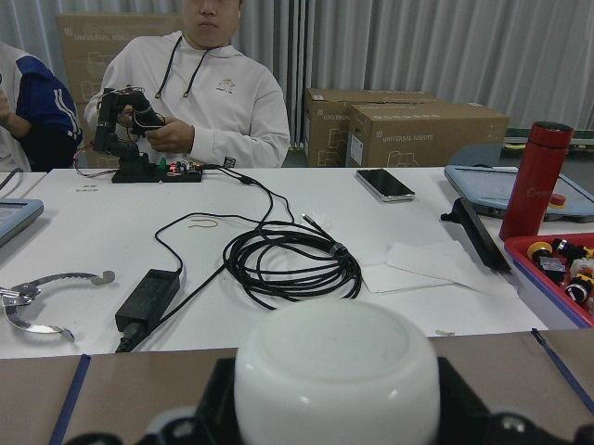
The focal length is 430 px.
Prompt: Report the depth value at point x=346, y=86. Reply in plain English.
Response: Relative to the camera, point x=346, y=86 sits at a depth of 321.2 cm.

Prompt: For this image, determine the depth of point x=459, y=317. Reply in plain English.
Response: The camera is separated from point x=459, y=317 by 61.9 cm.

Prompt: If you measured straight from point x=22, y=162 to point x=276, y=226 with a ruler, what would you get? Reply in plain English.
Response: The segment joining point x=22, y=162 and point x=276, y=226 has a length of 88.8 cm.

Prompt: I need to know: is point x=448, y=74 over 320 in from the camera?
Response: No.

